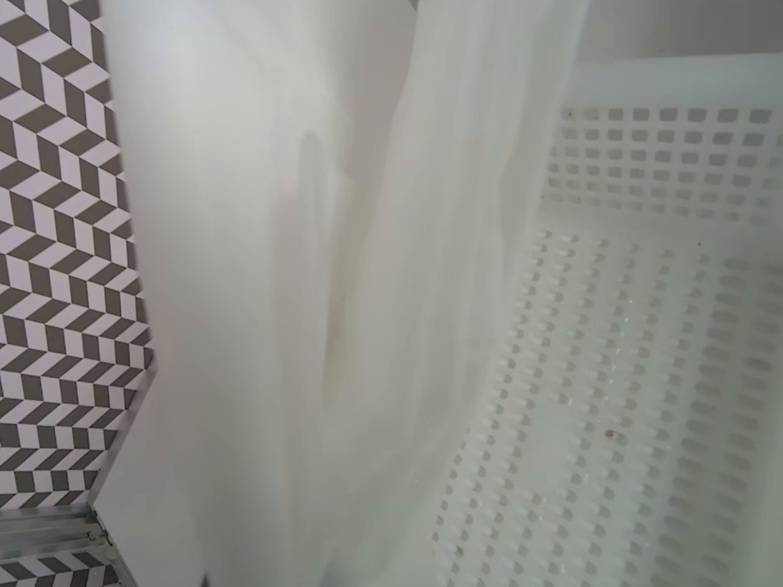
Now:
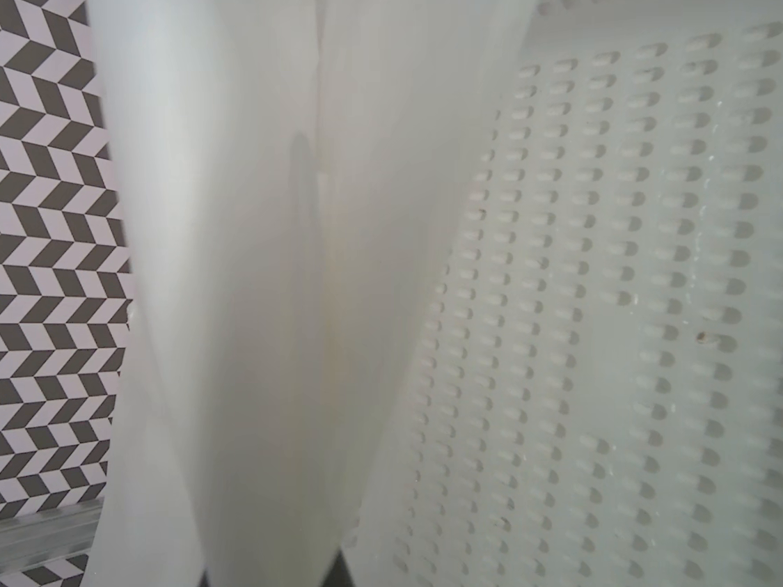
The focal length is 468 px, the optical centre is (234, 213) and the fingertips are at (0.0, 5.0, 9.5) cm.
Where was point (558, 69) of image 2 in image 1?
[537, 234]
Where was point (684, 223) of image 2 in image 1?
[605, 357]
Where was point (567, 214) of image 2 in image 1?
[532, 334]
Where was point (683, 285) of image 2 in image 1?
[601, 397]
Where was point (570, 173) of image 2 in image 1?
[537, 306]
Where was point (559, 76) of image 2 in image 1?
[537, 239]
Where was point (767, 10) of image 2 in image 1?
[664, 240]
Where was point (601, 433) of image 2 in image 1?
[537, 489]
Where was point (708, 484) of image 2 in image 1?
[601, 532]
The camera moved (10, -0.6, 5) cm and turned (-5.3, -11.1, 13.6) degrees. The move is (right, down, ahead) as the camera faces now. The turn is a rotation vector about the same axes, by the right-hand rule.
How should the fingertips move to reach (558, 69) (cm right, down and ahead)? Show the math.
Match in image 1: (537, 234)
Lens distortion: small
Corrected for the turn = (537, 234) rotated by (5.3, 11.1, -13.6) degrees = (679, 94)
Parallax in x = 679 − 558 = 121 px
Pixels from centre = 679 − 234 = 445 px
Depth = (focal length × move right − pixels from centre × move ahead) ÷ parallax = (468 × 10 − 445 × 5) ÷ 121 = (4680 − 2225) ÷ 121 = 2455 ÷ 121 = 20.3 cm
Right of the camera ≈ 14.0 cm
Down from the camera ≈ -5.9 cm
From the fingertips = (right, down, depth) − fingertips = (14.0, -5.9, 20.3) − (0.0, 5.0, 9.5) = (14.0, -10.9, 10.8) cm
Is that point where the fingertips would close? no
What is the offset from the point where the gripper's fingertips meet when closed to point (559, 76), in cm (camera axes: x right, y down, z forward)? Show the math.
Match in image 1: (537, 239)
Lens distortion: small
Corrected for the turn = (537, 239) rotated by (5.3, 11.1, -13.6) degrees = (680, 100)
Parallax in x = 680 − 559 = 121 px
Pixels from centre = 680 − 234 = 446 px
Depth = (focal length × move right − pixels from centre × move ahead) ÷ parallax = (468 × 10 − 446 × 5) ÷ 121 = (4680 − 2230) ÷ 121 = 2450 ÷ 121 = 20.2 cm
Right of the camera ≈ 14.0 cm
Down from the camera ≈ -5.6 cm
From the fingertips = (right, down, depth) − fingertips = (14.0, -5.6, 20.2) − (0.0, 5.0, 9.5) = (14.0, -10.6, 10.7) cm
Is that point where the fingertips would close? no
